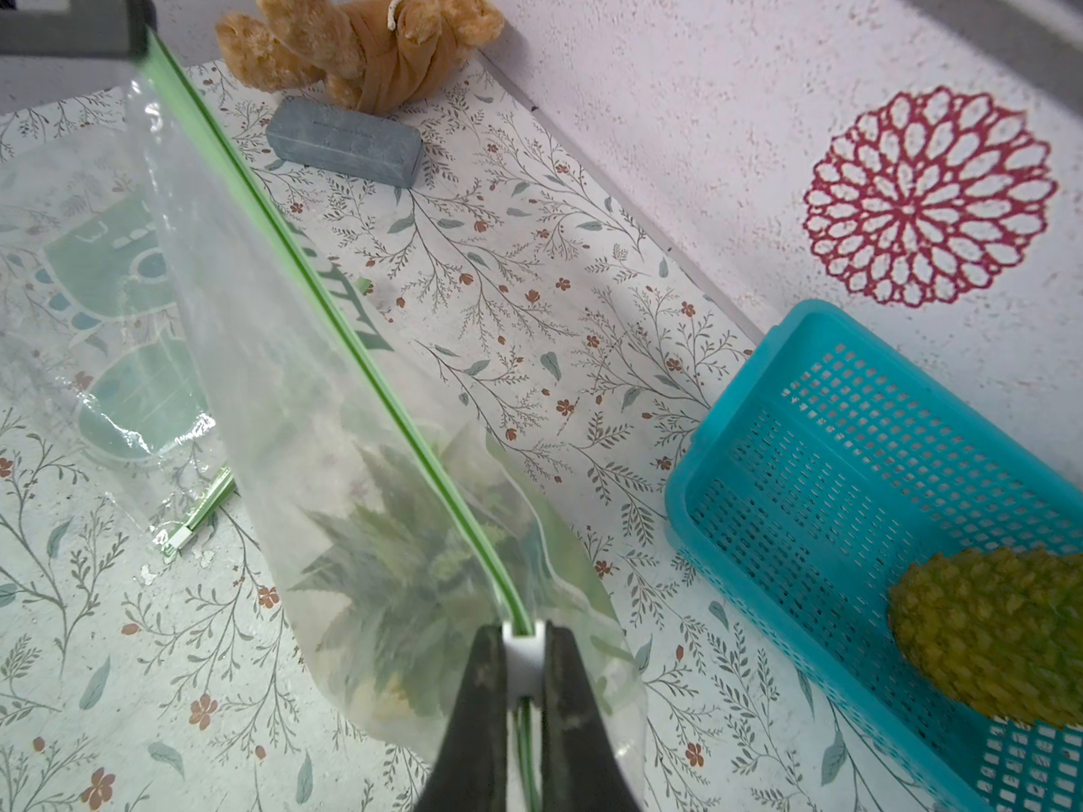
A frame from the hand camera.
**Question:** Applying a synthetic depth-of-field filter focused right near the lens, which would lose less detail, the pineapple or the grey block at pixel (348, 142)?
Options: the pineapple | the grey block
**Answer:** the pineapple

**Question:** Which side of the grey block at pixel (348, 142), left or right from the camera's view, can a gripper come in from sideways with no risk of bumping the pineapple?
Options: left | right
**Answer:** left

**Question:** If this photo were cropped to just its left half, would most of the pineapple survive the crop?
Options: yes | no
**Answer:** no

**Question:** With depth measured from the camera, does `depth(the grey block at pixel (348, 142)) < depth(the pineapple)` hold?
Options: no | yes
**Answer:** no

**Question:** Ranking the objects by how close they appear to the image's bottom edge, closest first, does the pineapple rank above the grey block at pixel (348, 142)?
Options: no | yes
**Answer:** yes

**Question:** If a printer prints this photo starting from its bottom edge, which of the pineapple or the grey block at pixel (348, 142) gets printed first?
Options: the pineapple | the grey block
**Answer:** the pineapple

